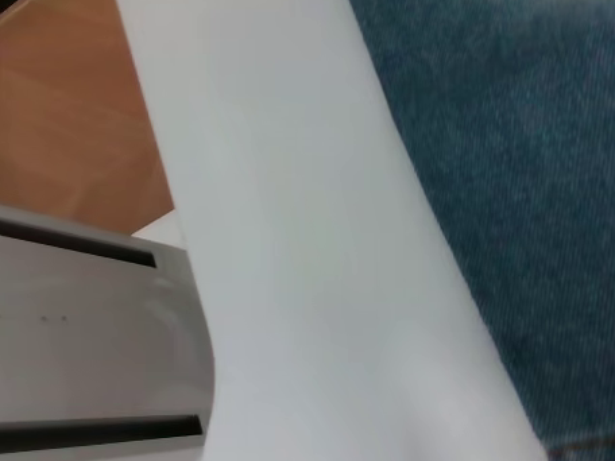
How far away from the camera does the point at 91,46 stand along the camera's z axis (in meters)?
1.338

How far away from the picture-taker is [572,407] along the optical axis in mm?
208

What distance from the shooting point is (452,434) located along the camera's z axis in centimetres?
22.2

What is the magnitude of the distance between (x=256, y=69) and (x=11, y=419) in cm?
31.8

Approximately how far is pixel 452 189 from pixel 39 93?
126.7 centimetres

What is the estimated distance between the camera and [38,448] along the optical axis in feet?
1.643

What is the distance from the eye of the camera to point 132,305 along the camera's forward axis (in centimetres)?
64.9

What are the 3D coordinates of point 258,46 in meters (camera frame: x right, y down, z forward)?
(-0.016, -0.061, 0.271)

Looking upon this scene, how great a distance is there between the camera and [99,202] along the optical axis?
4.220ft

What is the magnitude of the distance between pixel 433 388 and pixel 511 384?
22mm

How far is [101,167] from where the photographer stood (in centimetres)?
129.2

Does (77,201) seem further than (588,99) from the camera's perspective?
Yes

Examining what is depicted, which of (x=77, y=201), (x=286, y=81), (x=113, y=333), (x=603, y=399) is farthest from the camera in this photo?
(x=77, y=201)

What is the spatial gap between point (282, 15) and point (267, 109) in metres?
0.031

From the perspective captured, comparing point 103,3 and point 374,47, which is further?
point 103,3

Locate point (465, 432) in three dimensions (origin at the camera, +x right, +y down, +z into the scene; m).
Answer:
(0.043, 0.054, 0.220)

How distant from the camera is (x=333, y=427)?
239 millimetres

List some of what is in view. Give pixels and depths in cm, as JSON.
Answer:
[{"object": "brown floor", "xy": [53, 101], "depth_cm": 136.3}]
